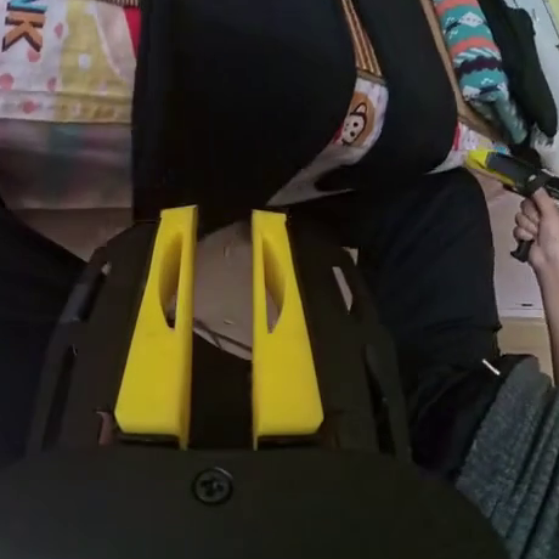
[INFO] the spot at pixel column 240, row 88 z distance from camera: 237 millimetres
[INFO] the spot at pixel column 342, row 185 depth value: 524 millimetres
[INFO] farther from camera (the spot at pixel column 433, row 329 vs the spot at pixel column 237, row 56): the spot at pixel column 433, row 329
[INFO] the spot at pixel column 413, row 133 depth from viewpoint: 403 millimetres
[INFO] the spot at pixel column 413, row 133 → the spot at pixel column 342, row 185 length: 149 millimetres
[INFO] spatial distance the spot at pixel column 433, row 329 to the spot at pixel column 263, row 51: 426 millimetres
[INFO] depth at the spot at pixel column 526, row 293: 2406 millimetres
